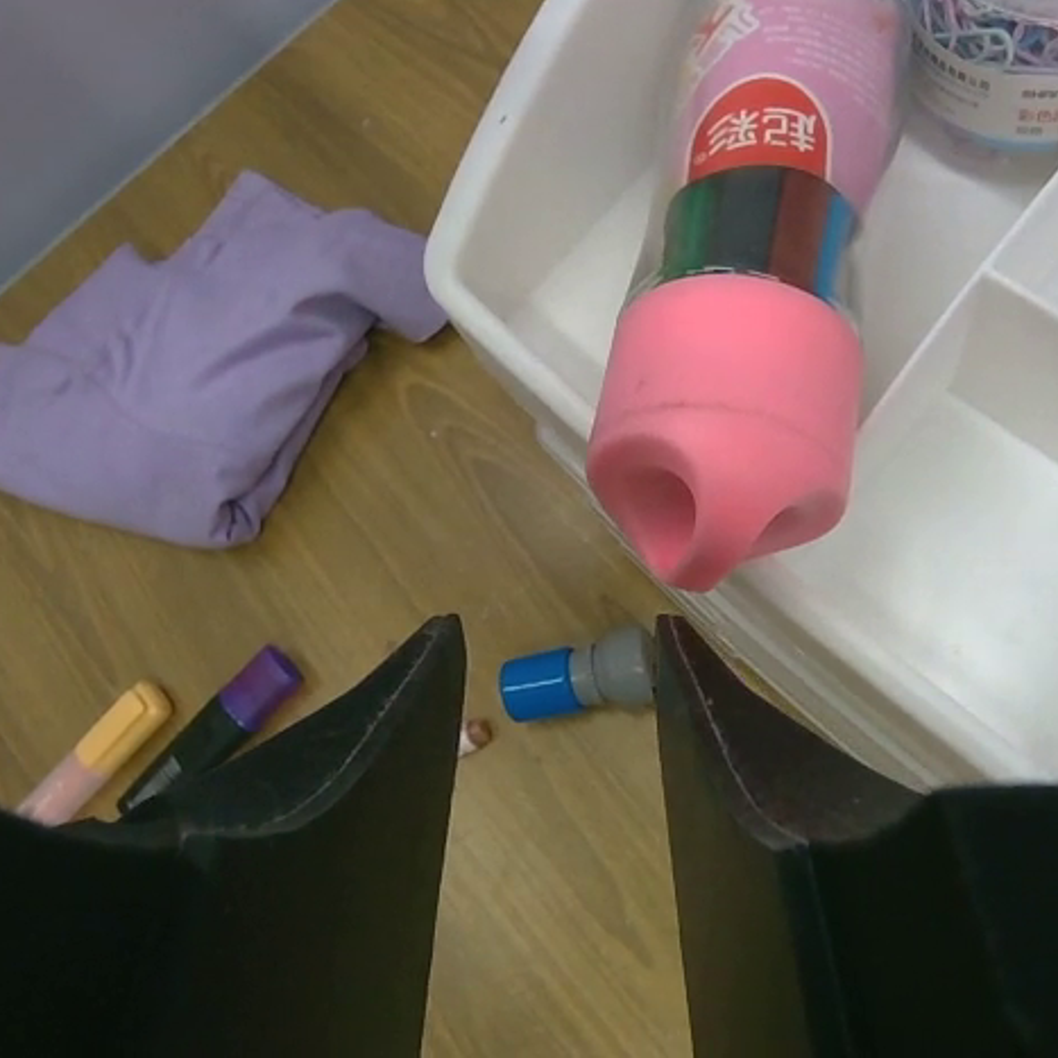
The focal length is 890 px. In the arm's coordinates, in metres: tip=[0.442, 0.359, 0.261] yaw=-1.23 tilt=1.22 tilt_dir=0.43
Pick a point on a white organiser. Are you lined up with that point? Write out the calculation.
White organiser: at (1056, 587)
Spot straight below the gripper: (711, 753)
Offset right in the image: about 0.089 m
Offset up in the image: about 0.012 m
Image right, in the arm's axes = (cos(yaw), sin(yaw)) = (cos(-1.23), sin(-1.23)) = (0.334, -0.942)
Image up, in the arm's axes = (-sin(yaw), cos(yaw)) = (0.942, 0.334)
Move = offset right * image right + offset up * image up = 0.089 * (0.334, -0.942) + 0.012 * (0.942, 0.334) = (0.041, -0.080) m
Target = tip + move = (0.442, 0.359) + (0.041, -0.080) = (0.483, 0.279) m
Distance to move = sqrt(0.041^2 + (-0.080)^2) = 0.090 m
Lined up (within 0.02 m)? 0.090 >= 0.02, so no
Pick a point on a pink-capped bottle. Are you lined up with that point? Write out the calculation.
Pink-capped bottle: at (719, 456)
Spot straight below the gripper: (711, 753)
Offset right in the image: about 0.031 m
Offset up in the image: about 0.019 m
Image right, in the arm's axes = (cos(yaw), sin(yaw)) = (cos(-1.23), sin(-1.23)) = (0.334, -0.942)
Image up, in the arm's axes = (-sin(yaw), cos(yaw)) = (0.942, 0.334)
Move = offset right * image right + offset up * image up = 0.031 * (0.334, -0.942) + 0.019 * (0.942, 0.334) = (0.028, -0.023) m
Target = tip + move = (0.442, 0.359) + (0.028, -0.023) = (0.470, 0.336) m
Distance to move = sqrt(0.028^2 + (-0.023)^2) = 0.036 m
Lined up (within 0.02 m)? 0.036 >= 0.02, so no
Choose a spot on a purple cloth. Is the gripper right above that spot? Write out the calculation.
Purple cloth: at (161, 402)
Spot straight below the gripper: (711, 753)
Offset right in the image: about -0.262 m
Offset up in the image: about 0.175 m
Image right, in the arm's axes = (cos(yaw), sin(yaw)) = (cos(-1.23), sin(-1.23)) = (0.334, -0.942)
Image up, in the arm's axes = (-sin(yaw), cos(yaw)) = (0.942, 0.334)
Move = offset right * image right + offset up * image up = -0.262 * (0.334, -0.942) + 0.175 * (0.942, 0.334) = (0.077, 0.305) m
Target = tip + move = (0.442, 0.359) + (0.077, 0.305) = (0.519, 0.664) m
Distance to move = sqrt(0.077^2 + 0.305^2) = 0.315 m
Lined up (within 0.02 m)? 0.315 >= 0.02, so no
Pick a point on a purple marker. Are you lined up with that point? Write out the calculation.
Purple marker: at (266, 683)
Spot straight below the gripper: (711, 753)
Offset right in the image: about -0.203 m
Offset up in the image: about 0.036 m
Image right, in the arm's axes = (cos(yaw), sin(yaw)) = (cos(-1.23), sin(-1.23)) = (0.334, -0.942)
Image up, in the arm's axes = (-sin(yaw), cos(yaw)) = (0.942, 0.334)
Move = offset right * image right + offset up * image up = -0.203 * (0.334, -0.942) + 0.036 * (0.942, 0.334) = (-0.034, 0.203) m
Target = tip + move = (0.442, 0.359) + (-0.034, 0.203) = (0.408, 0.562) m
Distance to move = sqrt((-0.034)^2 + 0.203^2) = 0.206 m
Lined up (within 0.02 m)? 0.206 >= 0.02, so no
